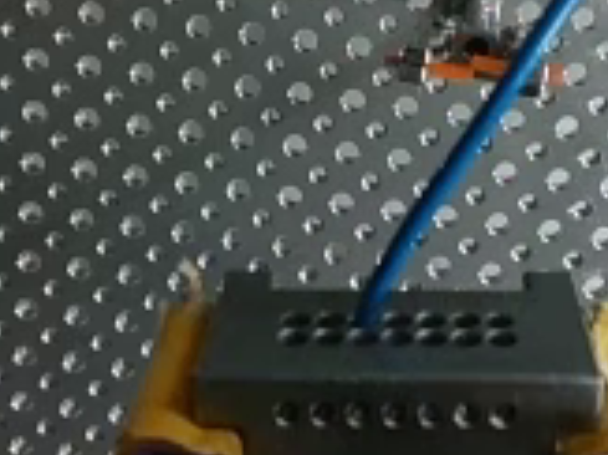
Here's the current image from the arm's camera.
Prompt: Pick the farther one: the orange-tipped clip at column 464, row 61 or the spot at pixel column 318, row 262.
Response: The spot at pixel column 318, row 262

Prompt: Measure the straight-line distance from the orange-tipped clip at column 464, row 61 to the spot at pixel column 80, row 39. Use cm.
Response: About 20.9 centimetres

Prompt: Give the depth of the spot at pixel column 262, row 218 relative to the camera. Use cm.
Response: About 43.5 centimetres

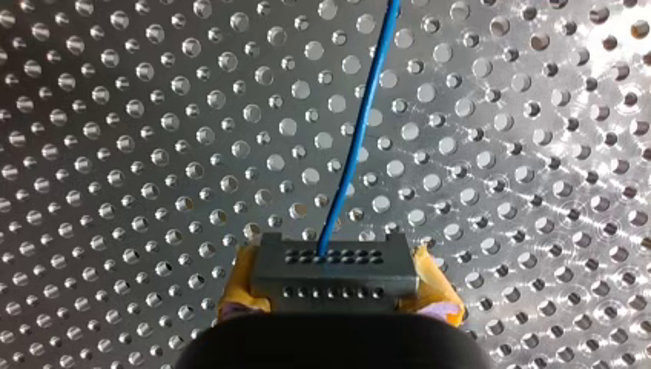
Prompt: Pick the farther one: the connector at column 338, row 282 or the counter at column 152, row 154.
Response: The counter

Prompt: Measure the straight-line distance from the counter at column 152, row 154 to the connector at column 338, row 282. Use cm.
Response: About 16.7 centimetres

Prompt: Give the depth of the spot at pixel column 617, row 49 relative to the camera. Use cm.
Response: About 21.8 centimetres

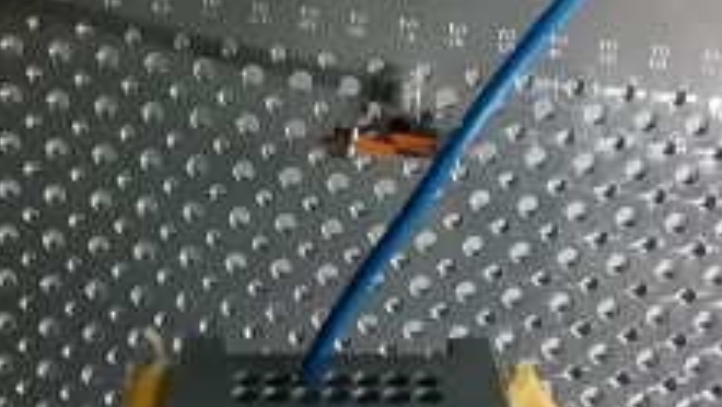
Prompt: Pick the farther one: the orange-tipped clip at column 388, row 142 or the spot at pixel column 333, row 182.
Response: The spot at pixel column 333, row 182

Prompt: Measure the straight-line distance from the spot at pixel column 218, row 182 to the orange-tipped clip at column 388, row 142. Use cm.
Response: About 17.8 centimetres

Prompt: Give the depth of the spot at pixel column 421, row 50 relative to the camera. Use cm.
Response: About 40.3 centimetres

